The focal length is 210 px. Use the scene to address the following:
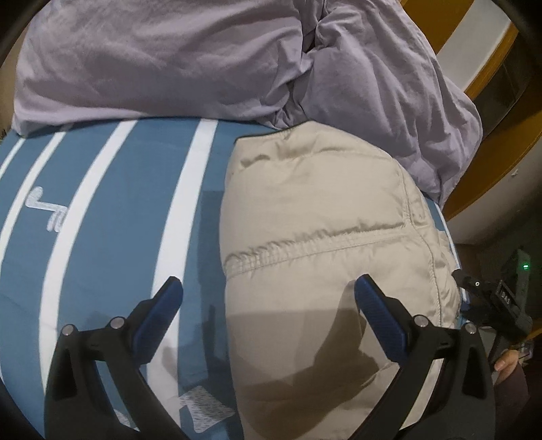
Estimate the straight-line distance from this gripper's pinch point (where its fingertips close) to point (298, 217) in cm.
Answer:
4.1

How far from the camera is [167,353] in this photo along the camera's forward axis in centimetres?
13.8

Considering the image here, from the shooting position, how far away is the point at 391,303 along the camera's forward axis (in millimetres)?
77

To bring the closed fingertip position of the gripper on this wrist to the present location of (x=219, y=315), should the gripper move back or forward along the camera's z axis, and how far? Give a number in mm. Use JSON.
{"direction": "forward", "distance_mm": 43}

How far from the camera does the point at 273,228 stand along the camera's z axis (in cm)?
13.0

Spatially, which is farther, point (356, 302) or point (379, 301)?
point (356, 302)

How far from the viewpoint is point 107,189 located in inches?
7.41

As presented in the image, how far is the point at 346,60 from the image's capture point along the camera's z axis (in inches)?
9.32

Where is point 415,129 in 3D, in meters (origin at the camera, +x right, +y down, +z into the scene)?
(0.294, -0.185, 0.313)

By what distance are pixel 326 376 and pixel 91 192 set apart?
0.932ft

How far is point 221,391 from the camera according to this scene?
135 millimetres

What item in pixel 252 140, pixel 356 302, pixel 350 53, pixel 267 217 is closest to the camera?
pixel 356 302

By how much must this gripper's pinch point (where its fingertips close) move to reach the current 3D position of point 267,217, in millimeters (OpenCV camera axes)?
(-2, -37, 4)

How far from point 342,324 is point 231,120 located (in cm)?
33.5

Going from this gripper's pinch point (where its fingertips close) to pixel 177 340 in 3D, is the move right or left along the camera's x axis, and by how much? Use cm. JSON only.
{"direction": "left", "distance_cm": 8.1}

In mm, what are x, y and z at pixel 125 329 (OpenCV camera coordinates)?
(-55, 42, 57)

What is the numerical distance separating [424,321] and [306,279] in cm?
6.9

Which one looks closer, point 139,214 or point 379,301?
point 379,301

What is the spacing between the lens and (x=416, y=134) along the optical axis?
322 millimetres

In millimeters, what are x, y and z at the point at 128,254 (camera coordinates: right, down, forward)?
(-139, 33, 168)

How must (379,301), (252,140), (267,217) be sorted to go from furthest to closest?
(252,140) > (267,217) > (379,301)

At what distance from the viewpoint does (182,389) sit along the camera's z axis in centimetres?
12.5

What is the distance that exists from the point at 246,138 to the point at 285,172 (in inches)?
2.31

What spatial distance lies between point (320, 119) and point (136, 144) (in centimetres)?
30.0

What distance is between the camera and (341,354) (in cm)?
9.2

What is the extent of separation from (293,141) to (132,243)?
182mm
